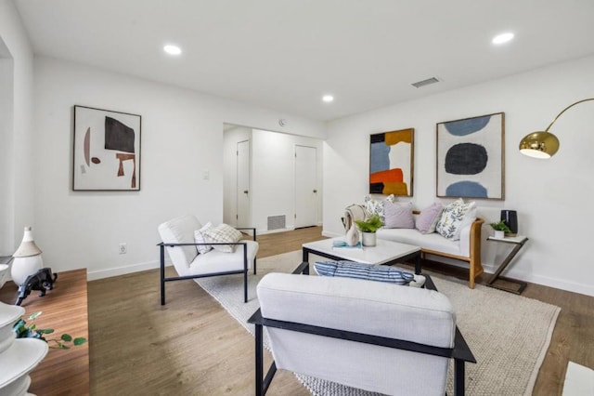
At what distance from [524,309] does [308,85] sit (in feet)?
11.1

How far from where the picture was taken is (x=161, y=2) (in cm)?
196

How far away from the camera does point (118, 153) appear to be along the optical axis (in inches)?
125

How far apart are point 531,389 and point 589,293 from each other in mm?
2107

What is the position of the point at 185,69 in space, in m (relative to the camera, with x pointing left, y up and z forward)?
(1.30, 1.49, 3.07)

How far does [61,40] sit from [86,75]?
548 millimetres

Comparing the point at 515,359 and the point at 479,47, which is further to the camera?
the point at 479,47

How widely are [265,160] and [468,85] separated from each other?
405 centimetres

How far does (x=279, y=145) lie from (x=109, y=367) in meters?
5.33

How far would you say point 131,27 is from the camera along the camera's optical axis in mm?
2270

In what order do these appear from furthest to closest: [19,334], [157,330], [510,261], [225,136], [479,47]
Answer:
[225,136]
[510,261]
[479,47]
[157,330]
[19,334]

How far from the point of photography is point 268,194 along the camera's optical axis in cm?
624

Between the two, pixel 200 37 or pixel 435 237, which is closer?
pixel 200 37

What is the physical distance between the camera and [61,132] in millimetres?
2871

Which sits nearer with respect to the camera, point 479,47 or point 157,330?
point 157,330

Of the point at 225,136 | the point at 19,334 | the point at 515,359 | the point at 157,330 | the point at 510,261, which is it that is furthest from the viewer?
the point at 225,136

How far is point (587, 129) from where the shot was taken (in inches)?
108

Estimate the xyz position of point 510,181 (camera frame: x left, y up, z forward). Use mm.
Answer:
(-2617, 199, 3230)

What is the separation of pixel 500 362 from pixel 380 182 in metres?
3.19

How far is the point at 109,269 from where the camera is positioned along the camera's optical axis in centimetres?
318

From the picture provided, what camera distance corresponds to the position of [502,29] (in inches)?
89.2

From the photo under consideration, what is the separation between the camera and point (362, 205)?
4328mm

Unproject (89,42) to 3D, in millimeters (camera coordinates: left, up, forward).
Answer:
(1972, 1478, 2510)
